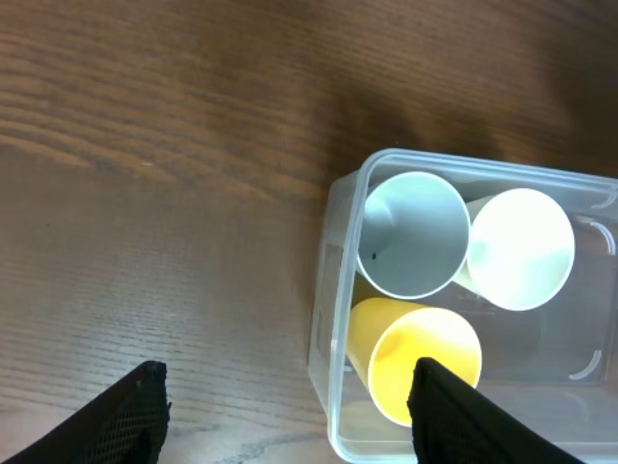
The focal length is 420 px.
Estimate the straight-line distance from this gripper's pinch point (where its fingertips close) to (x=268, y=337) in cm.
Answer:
24.3

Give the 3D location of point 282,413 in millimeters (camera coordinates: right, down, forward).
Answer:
(-22, 147, 338)

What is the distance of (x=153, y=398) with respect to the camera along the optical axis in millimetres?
85

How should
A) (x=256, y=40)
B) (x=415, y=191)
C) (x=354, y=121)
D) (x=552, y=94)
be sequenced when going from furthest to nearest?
(x=552, y=94), (x=354, y=121), (x=256, y=40), (x=415, y=191)

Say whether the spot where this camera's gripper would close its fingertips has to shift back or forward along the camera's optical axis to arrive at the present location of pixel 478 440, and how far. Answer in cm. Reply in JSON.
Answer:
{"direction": "back", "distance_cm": 3.0}

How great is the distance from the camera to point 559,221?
287mm

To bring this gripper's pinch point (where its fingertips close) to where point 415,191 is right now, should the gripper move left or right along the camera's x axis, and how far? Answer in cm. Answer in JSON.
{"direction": "right", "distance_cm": 7.7}

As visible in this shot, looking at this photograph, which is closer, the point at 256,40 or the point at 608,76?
the point at 256,40

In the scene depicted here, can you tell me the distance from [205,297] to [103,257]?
0.080m

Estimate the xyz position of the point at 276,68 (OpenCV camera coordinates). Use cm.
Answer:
(-2.6, -12.6, 32.1)

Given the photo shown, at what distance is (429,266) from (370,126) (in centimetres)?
12.5

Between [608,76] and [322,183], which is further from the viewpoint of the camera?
[608,76]

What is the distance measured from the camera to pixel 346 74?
33.5 centimetres

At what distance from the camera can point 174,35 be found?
300mm

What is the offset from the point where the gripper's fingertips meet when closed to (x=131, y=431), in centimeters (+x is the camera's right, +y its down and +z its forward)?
(-2.5, 0.2, -2.2)

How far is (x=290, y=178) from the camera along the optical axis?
32.9 cm

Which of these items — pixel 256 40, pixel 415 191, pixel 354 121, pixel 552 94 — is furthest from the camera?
pixel 552 94

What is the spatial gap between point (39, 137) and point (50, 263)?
0.295 feet

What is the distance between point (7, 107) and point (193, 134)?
128 millimetres

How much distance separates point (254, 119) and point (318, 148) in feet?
0.182

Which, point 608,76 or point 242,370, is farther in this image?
point 608,76

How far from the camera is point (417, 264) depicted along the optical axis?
0.986 feet

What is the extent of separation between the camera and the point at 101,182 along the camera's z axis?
0.293 metres

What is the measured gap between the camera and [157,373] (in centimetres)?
8.9

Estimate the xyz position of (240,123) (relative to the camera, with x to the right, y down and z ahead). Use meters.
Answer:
(-0.053, -0.083, 0.316)

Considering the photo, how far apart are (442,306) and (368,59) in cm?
21.4

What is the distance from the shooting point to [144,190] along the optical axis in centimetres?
30.1
